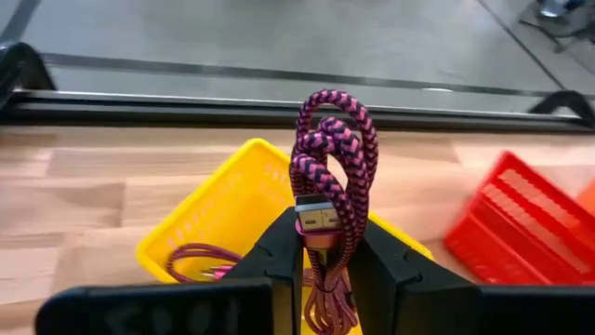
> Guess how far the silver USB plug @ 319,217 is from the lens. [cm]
Approx. 7.7 centimetres
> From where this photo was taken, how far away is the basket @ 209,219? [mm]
Approx. 224 millimetres
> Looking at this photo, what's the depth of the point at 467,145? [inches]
Approx. 15.0 inches
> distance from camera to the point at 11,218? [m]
Approx. 0.215 metres
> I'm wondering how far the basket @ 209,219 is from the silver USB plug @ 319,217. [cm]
Approx. 16.5 centimetres
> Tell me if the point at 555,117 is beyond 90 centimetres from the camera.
No
